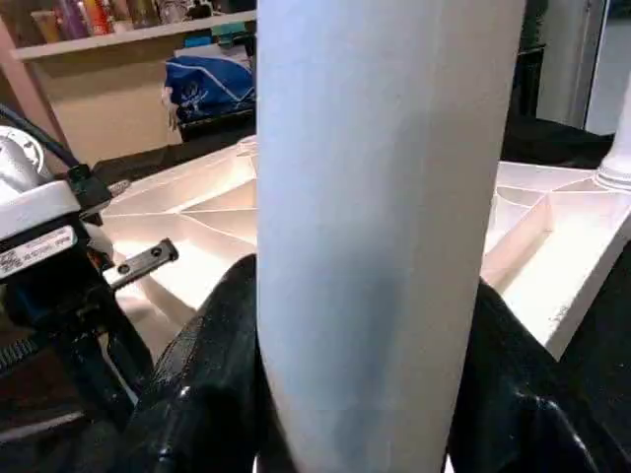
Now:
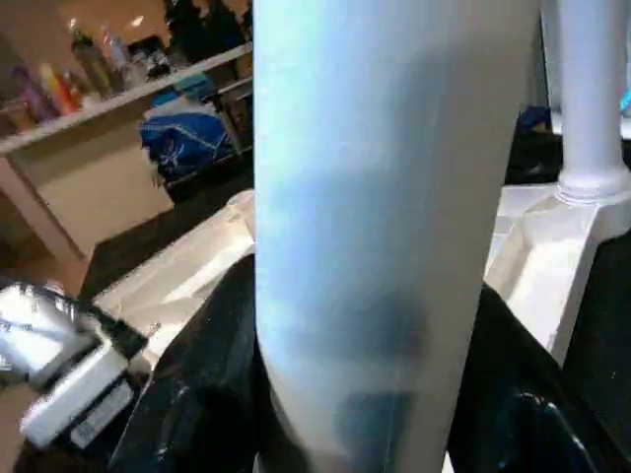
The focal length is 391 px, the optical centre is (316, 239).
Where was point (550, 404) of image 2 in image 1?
on the gripper
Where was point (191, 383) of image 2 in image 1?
on the gripper
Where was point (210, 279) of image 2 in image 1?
[205, 200]
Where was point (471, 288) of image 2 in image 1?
on the gripper
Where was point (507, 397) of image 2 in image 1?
on the gripper
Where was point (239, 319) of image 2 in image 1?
on the gripper
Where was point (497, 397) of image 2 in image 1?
on the gripper
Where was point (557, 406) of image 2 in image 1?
on the gripper
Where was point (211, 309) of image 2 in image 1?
on the gripper
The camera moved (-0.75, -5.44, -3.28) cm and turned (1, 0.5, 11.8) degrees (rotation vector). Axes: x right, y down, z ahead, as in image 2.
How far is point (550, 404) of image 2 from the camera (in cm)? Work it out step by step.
In image 1: it moves with the camera, so can't triangulate
Depth by eye ≈ 5.9 cm
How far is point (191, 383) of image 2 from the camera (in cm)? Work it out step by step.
In image 1: it moves with the camera, so can't triangulate
Depth by eye ≈ 6.1 cm
